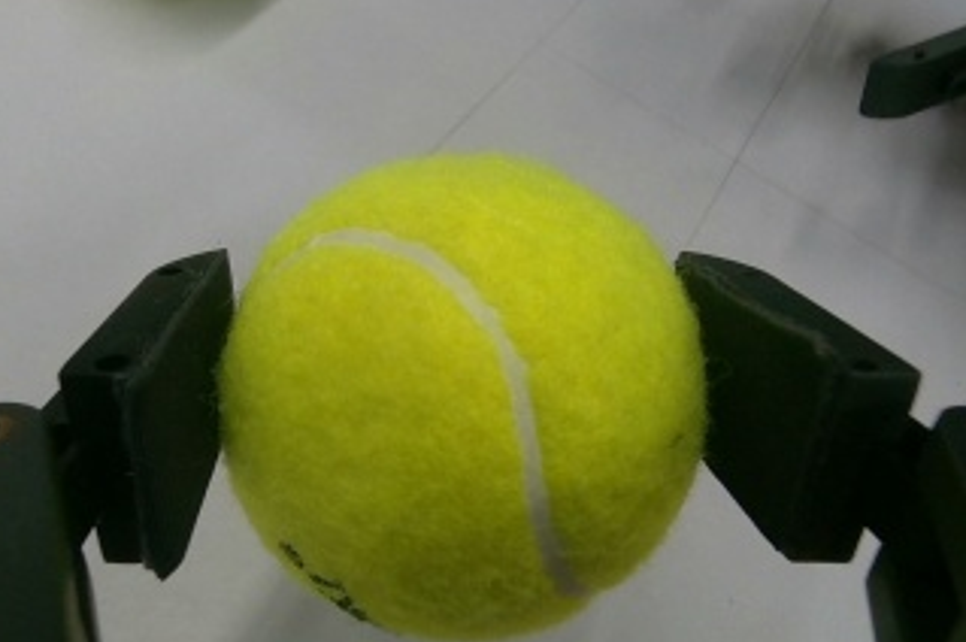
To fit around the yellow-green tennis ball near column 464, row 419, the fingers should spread 6.6 cm.
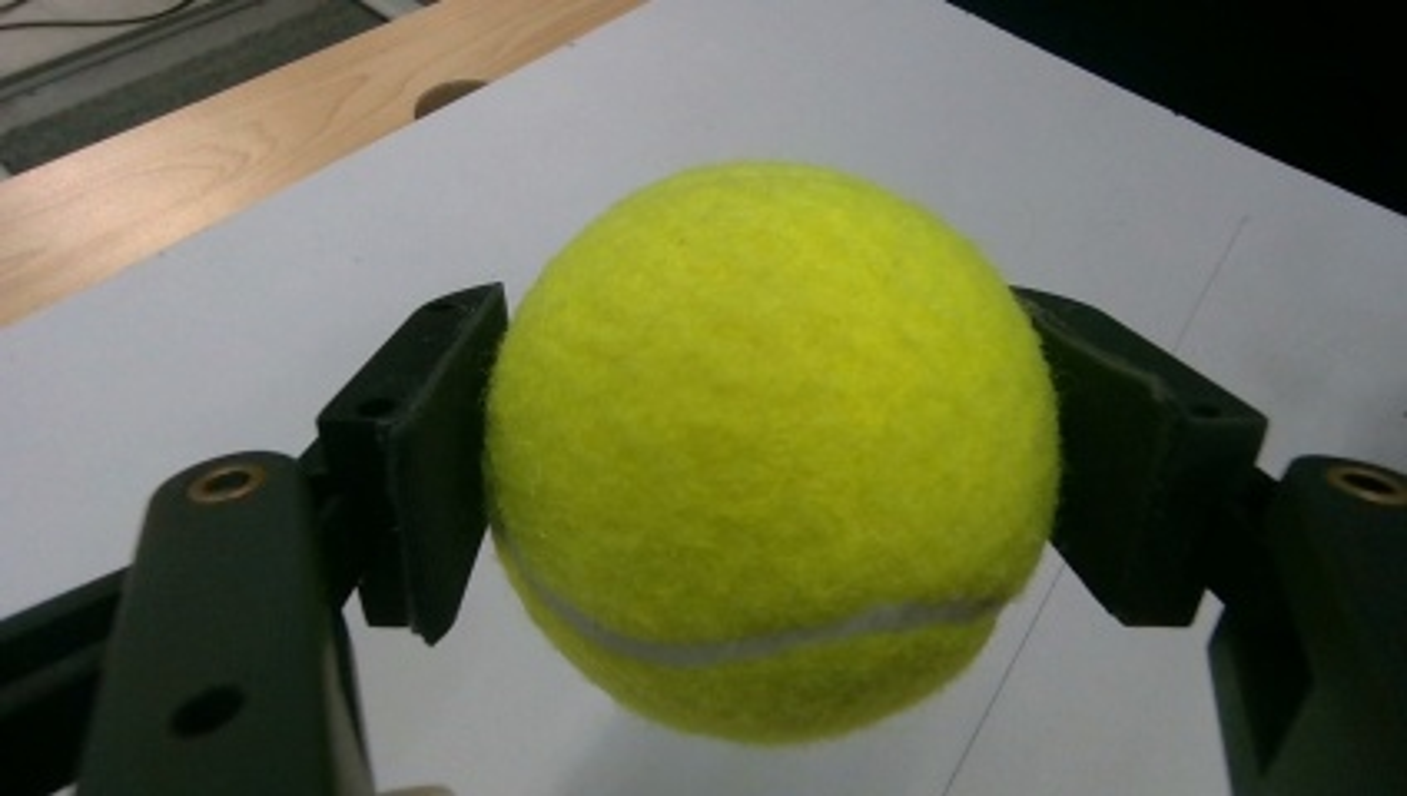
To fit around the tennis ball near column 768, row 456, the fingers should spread 6.7 cm.
